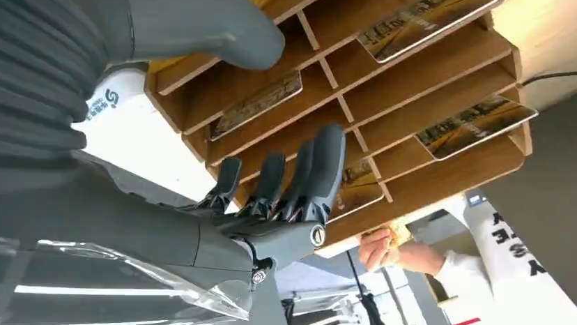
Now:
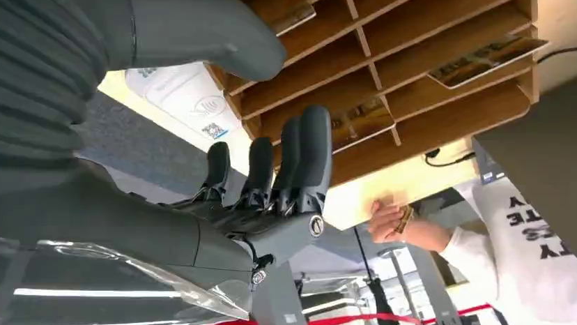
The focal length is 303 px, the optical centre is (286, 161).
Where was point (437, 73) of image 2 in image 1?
[424, 136]
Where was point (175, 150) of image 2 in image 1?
hidden
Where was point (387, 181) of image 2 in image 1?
hidden
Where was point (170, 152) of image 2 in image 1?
hidden
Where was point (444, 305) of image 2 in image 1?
[438, 321]
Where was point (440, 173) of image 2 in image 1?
hidden
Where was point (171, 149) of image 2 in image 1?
hidden
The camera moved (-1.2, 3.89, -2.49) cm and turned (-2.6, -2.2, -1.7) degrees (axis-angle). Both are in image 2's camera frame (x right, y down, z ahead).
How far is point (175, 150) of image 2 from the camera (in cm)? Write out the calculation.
Match in image 1: hidden, so can't triangulate
Depth by eye ≈ 146.1 cm
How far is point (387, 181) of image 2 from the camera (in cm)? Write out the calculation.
Match in image 1: hidden, so can't triangulate
Depth by eye ≈ 56.4 cm
